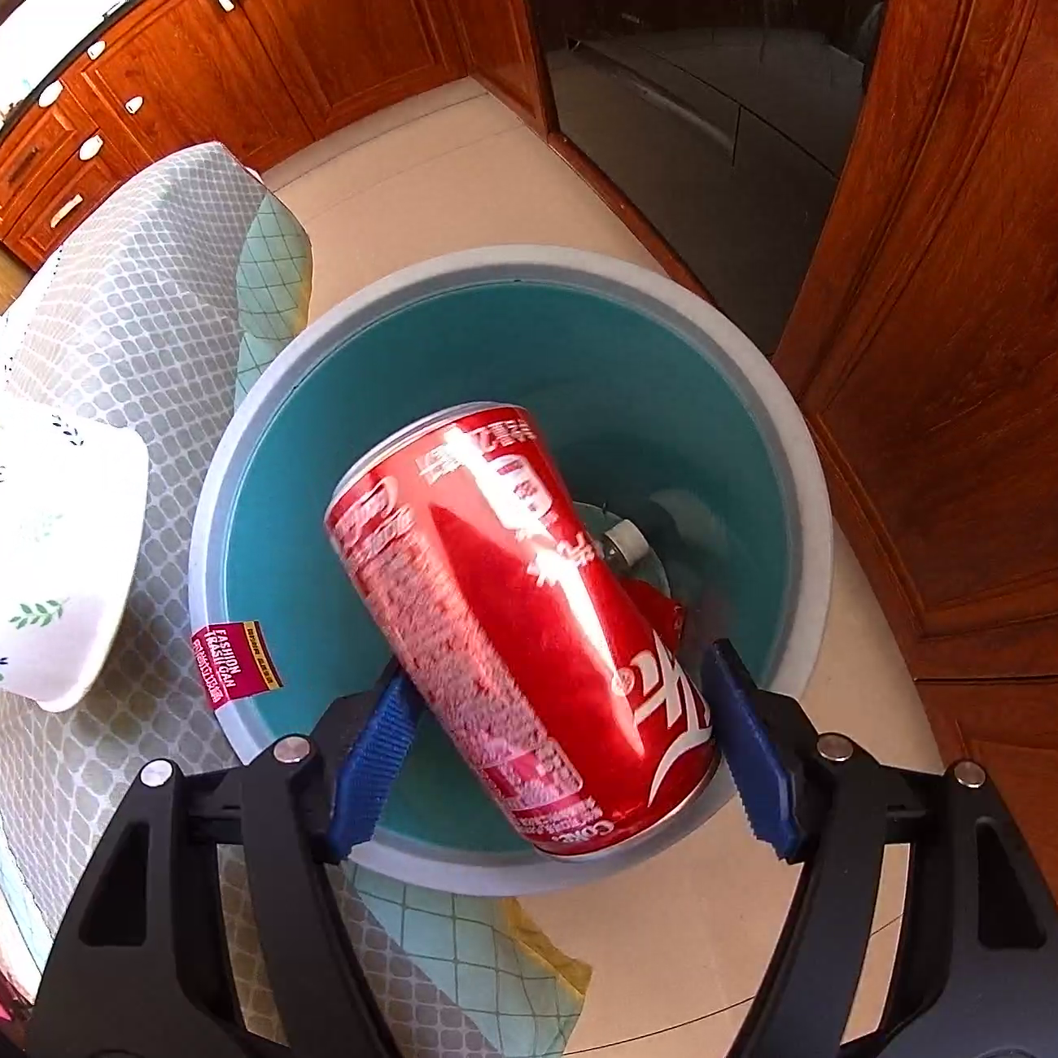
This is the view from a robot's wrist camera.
Input: The red soda can at pixel (x=566, y=703) width? I need it in centimetres. Return JSON.
Output: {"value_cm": 4.5}
Input: camera to the red soda can at pixel (x=566, y=703) distance pls
I need it in centimetres. Return JSON.
Output: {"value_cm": 8.6}
